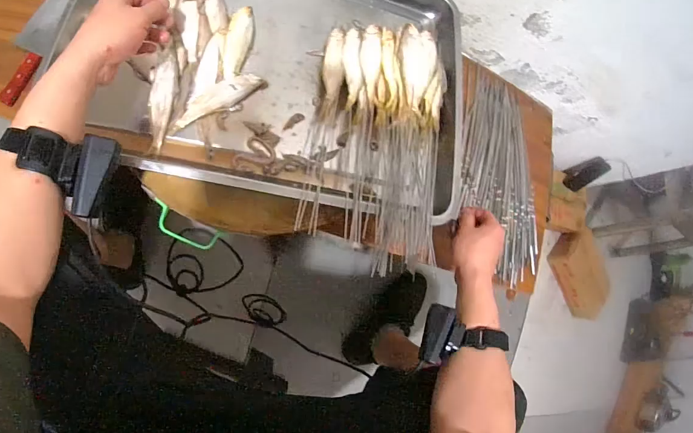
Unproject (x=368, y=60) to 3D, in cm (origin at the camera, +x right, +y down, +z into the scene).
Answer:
(3.5, -21.5, 48.4)

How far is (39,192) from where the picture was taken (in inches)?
8.15

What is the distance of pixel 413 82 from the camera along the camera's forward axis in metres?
0.48

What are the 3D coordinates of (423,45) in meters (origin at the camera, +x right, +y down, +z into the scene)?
(0.118, -0.244, 0.491)

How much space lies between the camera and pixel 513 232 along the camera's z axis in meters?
0.68

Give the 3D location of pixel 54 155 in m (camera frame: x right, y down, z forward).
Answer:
(-0.232, -0.047, 0.227)

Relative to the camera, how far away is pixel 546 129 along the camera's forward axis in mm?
760

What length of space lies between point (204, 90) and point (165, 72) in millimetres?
60

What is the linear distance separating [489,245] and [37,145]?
0.52 meters

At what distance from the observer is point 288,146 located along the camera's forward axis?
1.584 feet

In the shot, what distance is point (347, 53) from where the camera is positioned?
19.14 inches

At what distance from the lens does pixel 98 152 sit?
251 millimetres

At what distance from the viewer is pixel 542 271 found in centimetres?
109.4

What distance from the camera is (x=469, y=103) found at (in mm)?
681
